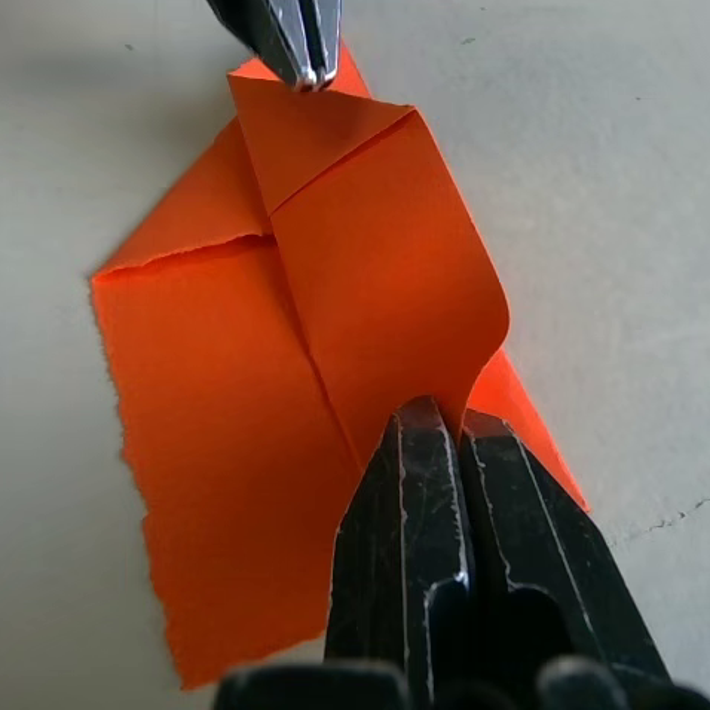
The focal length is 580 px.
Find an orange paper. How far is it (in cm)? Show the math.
Pixel: (266, 354)
Opposite edges: (121, 413), (493, 270)
Span in pixels = sqrt((493 - 121)^2 + (413 - 270)^2) = 399 px
Actual span: about 7.3 cm
Depth = focal length * actual span / span in pixels = 580 * 7.3 / 399 = 10.6 cm
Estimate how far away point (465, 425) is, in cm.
8.9
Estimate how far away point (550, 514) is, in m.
0.067
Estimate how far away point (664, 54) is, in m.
0.173
